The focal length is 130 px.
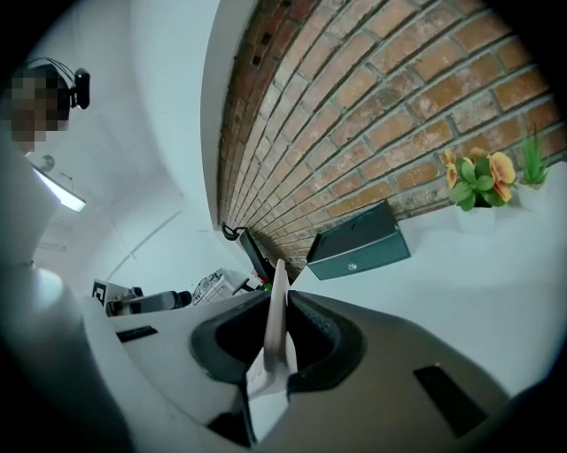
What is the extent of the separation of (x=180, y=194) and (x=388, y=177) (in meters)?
3.048

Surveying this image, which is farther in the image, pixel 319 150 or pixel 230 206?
pixel 230 206

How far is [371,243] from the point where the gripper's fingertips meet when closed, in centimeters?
23.4

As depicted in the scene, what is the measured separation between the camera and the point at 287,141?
1.333 ft

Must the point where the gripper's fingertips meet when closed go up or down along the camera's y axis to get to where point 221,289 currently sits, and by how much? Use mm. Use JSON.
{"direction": "down", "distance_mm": 901}

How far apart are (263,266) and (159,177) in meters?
2.909

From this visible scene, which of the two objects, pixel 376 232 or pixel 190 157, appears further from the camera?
pixel 190 157

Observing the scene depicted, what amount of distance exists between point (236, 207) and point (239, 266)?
5.364ft

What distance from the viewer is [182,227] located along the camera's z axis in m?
2.150

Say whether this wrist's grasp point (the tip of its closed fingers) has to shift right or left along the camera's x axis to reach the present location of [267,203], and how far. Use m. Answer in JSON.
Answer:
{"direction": "left", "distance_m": 0.077}

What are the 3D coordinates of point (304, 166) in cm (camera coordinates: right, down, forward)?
(7.6, -19.9, 43.4)

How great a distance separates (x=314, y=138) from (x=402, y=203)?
305 millimetres

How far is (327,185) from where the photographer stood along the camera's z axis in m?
0.423

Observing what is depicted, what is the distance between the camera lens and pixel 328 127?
298 mm

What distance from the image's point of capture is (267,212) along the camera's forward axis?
2.703 ft

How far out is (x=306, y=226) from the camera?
649 mm

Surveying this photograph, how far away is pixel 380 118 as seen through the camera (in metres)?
0.206

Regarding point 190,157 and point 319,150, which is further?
point 190,157

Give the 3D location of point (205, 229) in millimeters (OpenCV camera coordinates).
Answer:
(-1443, 90, 2321)

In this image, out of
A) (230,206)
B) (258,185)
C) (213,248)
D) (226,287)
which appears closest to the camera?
(258,185)

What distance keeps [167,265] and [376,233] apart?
2.841 metres

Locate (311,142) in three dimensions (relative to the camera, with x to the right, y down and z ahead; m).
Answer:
(0.088, -0.245, 0.359)

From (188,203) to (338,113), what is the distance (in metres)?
2.819

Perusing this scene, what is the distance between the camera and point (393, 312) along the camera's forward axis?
6.29 inches

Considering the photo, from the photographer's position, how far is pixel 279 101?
320 mm

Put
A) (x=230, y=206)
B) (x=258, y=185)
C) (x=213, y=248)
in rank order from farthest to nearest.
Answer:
1. (x=213, y=248)
2. (x=230, y=206)
3. (x=258, y=185)

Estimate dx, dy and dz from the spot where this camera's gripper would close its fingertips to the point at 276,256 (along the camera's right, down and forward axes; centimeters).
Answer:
(-4.2, 24.8, 115.7)
